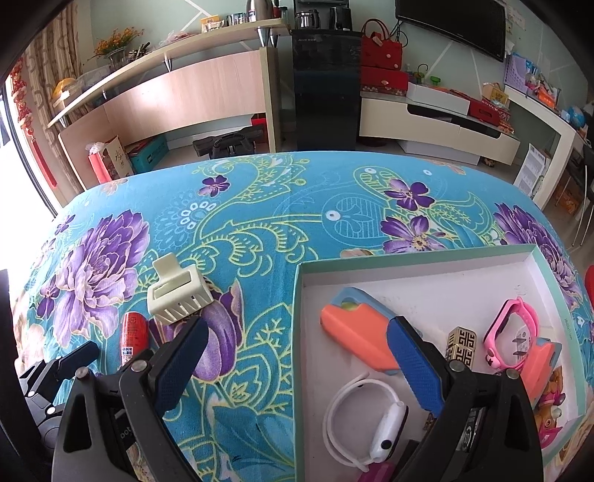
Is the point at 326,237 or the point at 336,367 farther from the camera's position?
the point at 326,237

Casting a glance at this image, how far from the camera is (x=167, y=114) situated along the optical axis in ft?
3.463

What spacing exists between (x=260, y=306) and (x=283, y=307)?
0.019m

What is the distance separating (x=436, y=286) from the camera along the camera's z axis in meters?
0.172

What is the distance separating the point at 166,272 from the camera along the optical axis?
17.3cm

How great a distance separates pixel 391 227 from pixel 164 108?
1498 millimetres

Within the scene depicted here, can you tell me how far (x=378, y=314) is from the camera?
14.4 cm

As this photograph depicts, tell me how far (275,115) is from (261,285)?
0.911 metres

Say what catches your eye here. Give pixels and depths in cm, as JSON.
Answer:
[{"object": "box", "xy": [408, 260], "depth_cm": 16.7}, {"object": "orange case", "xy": [356, 334], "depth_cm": 13.6}]

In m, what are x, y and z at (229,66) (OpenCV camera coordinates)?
(-0.359, -1.016, 0.872)

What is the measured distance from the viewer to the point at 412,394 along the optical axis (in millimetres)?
121

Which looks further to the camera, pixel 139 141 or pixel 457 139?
pixel 139 141

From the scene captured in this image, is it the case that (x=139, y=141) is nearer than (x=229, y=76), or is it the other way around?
(x=229, y=76)

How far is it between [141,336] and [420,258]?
9.28 inches

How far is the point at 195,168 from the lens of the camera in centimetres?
31.0

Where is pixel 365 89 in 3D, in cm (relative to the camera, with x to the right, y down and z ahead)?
(39.3, -94.4, 99.8)

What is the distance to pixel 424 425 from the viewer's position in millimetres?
105

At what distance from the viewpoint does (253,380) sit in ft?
0.463
